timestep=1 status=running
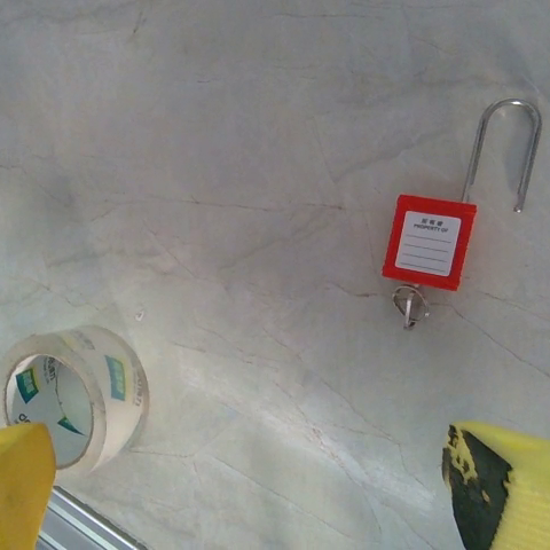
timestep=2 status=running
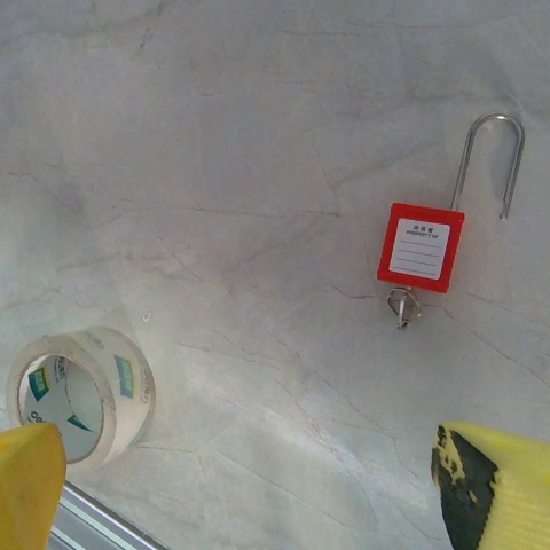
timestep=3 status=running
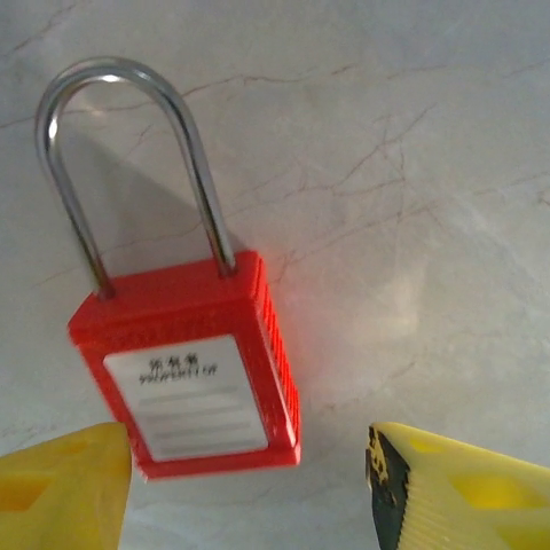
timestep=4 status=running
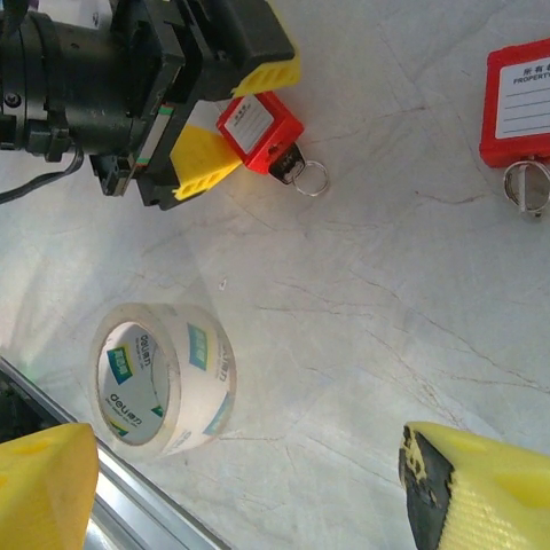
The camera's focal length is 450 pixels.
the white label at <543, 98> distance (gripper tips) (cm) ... 17.6
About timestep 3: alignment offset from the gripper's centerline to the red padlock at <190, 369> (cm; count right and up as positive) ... (-1.1, 1.7)
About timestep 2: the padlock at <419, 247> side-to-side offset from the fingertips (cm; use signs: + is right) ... 9.7
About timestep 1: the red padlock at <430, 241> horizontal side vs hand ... right
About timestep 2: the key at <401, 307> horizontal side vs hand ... right
